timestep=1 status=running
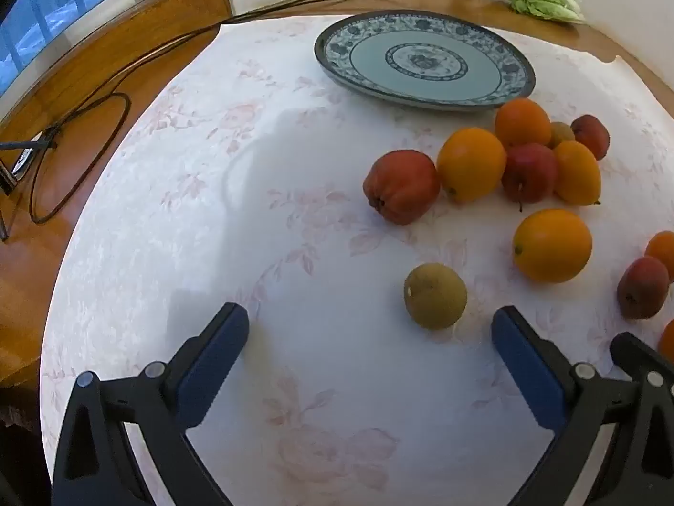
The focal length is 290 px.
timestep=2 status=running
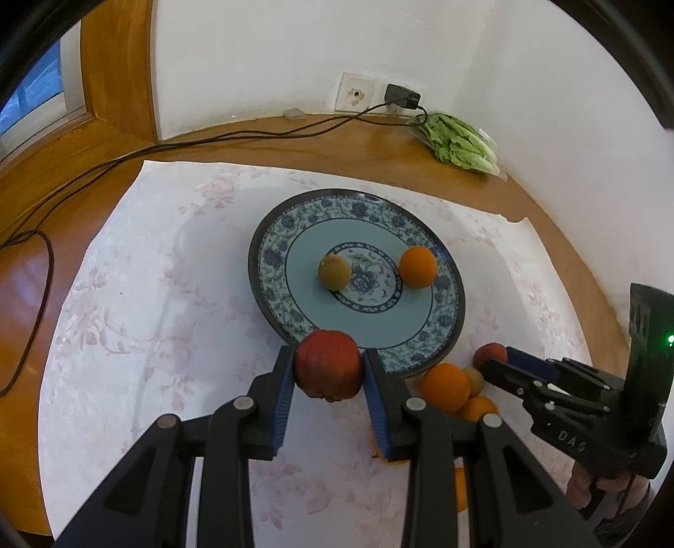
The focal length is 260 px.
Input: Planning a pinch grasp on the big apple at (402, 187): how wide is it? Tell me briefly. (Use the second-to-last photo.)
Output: About 3.3 cm, judging by the image.
